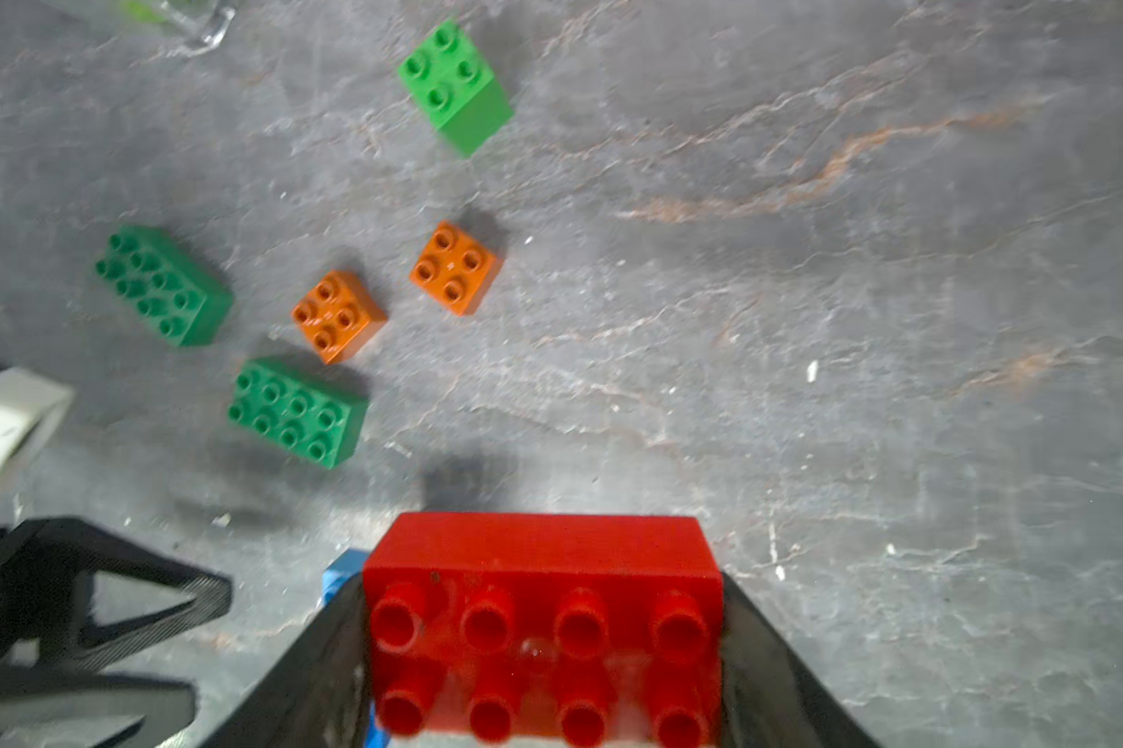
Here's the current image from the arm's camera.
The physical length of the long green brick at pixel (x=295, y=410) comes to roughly 0.065 m.
